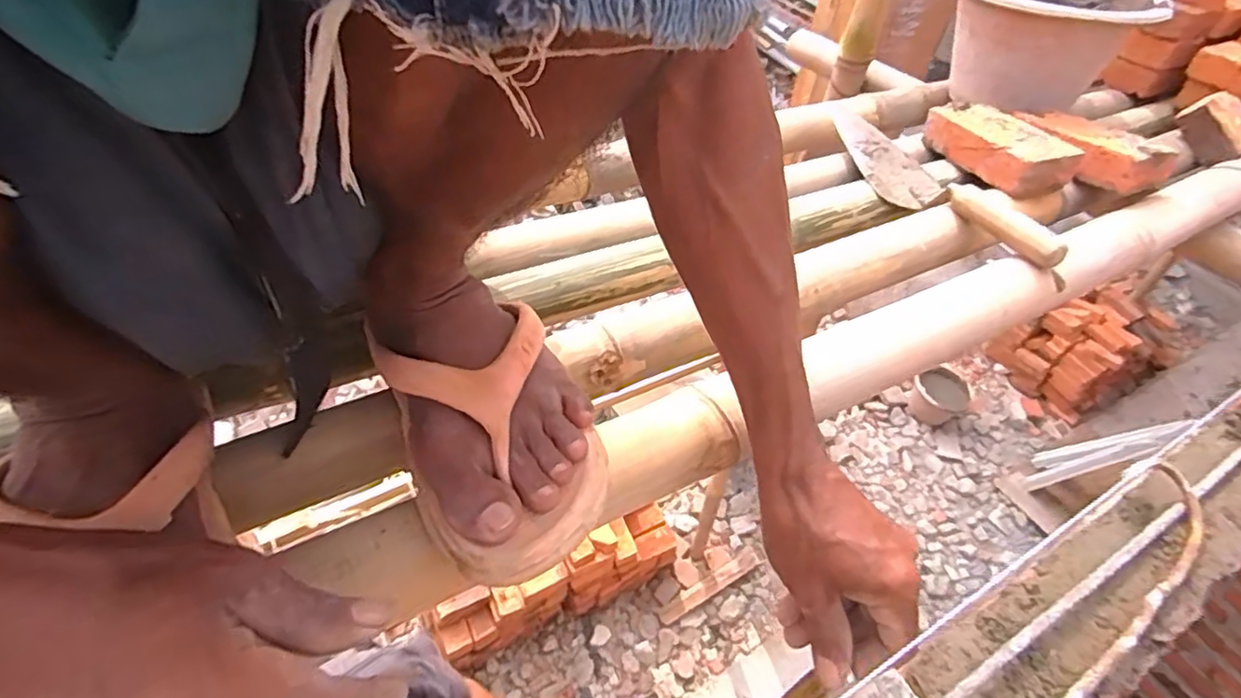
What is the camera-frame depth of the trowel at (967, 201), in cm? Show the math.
Edges: (835, 129), (1065, 253)
Real size across the view ~ 28.4 cm
Apparent size = sqrt((1065 - 835)**2 + (253 - 129)**2) = 261 px
Focal length ~ 630 px
Distance = focal length * real size / apparent size = 630 * 28.4 / 261 = 68.6 cm
